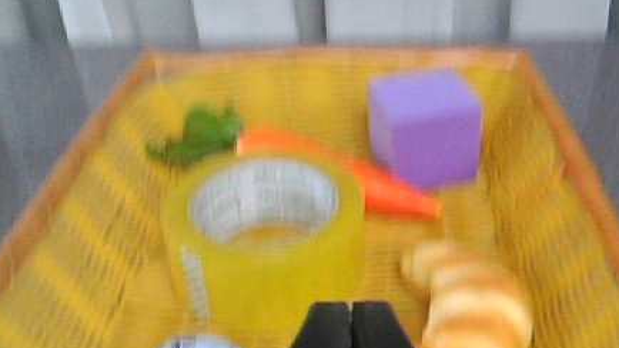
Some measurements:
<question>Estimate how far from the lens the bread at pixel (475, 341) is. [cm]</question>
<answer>That's 31 cm.</answer>
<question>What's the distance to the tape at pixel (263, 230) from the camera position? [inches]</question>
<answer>Close to 17 in.</answer>
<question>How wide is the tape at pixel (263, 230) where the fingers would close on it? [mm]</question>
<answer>About 103 mm, judging by the image.</answer>
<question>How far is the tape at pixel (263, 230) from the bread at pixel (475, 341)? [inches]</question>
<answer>It's about 7 in.</answer>
